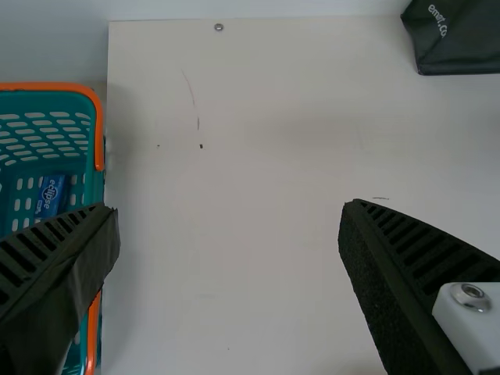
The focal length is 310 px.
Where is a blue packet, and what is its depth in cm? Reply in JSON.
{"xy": [51, 193], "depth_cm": 49.8}
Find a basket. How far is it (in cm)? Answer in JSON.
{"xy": [51, 121], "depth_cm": 43.3}
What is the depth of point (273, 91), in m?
0.456
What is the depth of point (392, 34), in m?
0.510
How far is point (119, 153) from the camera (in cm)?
40.8
